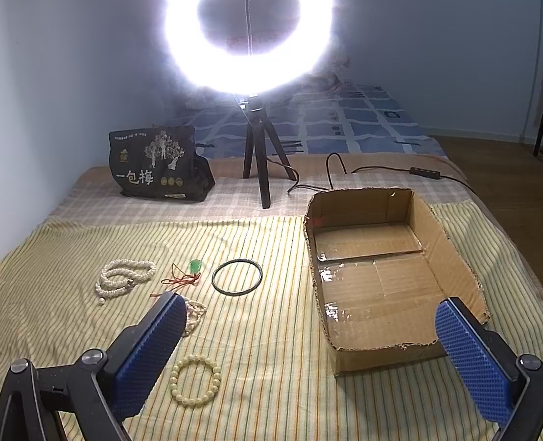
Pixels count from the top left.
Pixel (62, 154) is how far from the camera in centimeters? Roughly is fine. Approx. 65 cm.
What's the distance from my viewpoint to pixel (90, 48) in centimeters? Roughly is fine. Approx. 67 cm.
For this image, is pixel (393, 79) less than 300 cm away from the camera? Yes.
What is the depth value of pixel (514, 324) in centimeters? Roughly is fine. Approx. 27 cm.
